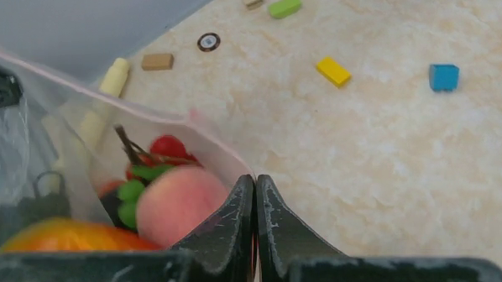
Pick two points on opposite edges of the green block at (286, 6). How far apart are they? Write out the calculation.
Real size ≈ 5.5 cm
Edges: (270, 13), (300, 1)
Size in pixels = √((300 - 270)² + (13 - 1)²) = 32 px
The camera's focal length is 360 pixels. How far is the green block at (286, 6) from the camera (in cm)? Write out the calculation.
Depth = focal length × real size / size in pixels = 360 × 5.5 / 32 = 61.9 cm
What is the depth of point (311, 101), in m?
0.531
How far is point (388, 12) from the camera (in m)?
0.586
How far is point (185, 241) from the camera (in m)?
0.082
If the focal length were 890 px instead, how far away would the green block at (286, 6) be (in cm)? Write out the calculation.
Depth = focal length × real size / size in pixels = 890 × 5.5 / 32 = 153.0 cm
